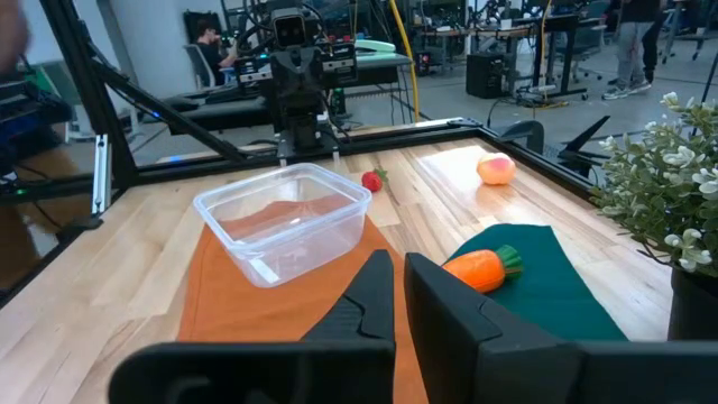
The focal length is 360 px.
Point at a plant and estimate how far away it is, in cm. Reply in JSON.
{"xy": [656, 195], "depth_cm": 20.2}
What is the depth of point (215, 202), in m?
0.457
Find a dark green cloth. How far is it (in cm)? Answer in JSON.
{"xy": [546, 296], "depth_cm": 32.5}
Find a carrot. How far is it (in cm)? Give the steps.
Pixel: (482, 268)
Opposite edges: (478, 252), (491, 289)
Apparent span = sqrt((491 - 478)^2 + (289 - 252)^2) = 39 px
True span: about 3.5 cm
Distance from the camera = focal length * true span / apparent span = 360 * 3.5 / 39 = 32.3 cm
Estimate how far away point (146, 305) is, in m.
0.378
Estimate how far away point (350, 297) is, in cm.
7.5
